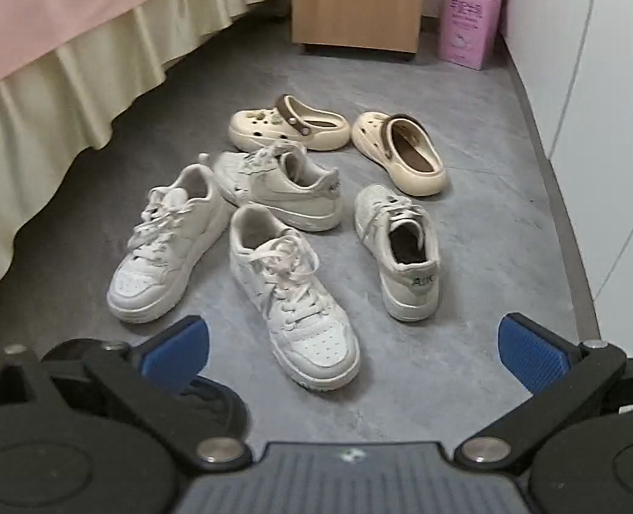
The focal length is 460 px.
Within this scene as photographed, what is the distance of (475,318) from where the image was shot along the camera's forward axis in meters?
0.588

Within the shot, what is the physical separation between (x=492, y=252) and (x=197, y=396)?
1.579ft

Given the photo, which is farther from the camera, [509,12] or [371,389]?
[509,12]

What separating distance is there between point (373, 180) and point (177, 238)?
0.389 metres

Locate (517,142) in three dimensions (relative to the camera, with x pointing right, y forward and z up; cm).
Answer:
(44.7, 92.2, 25.3)

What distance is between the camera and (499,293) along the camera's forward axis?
2.029 ft

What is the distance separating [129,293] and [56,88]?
0.331 metres

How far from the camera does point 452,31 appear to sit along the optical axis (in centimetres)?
124.5

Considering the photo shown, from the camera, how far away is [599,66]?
1.758 feet

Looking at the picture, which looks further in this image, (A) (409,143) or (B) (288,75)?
(B) (288,75)

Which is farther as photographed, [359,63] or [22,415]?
[359,63]

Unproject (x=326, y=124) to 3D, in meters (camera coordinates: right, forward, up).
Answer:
(0.018, 0.892, 0.266)

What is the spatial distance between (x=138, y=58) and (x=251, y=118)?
262 millimetres

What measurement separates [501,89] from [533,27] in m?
0.233

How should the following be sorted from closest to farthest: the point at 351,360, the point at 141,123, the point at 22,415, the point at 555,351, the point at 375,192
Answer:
the point at 22,415 → the point at 555,351 → the point at 351,360 → the point at 375,192 → the point at 141,123

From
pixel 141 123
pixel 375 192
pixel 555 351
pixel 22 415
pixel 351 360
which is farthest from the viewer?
pixel 141 123

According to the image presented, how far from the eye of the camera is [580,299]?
0.587 m

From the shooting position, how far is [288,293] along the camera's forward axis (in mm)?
521

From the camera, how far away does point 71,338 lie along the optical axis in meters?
0.587

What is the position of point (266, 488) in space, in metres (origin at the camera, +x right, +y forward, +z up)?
(-0.007, 0.054, -0.031)

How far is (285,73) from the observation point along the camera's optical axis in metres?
1.220

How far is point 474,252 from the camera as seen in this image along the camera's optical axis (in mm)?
681

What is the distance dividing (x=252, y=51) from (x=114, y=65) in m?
0.772
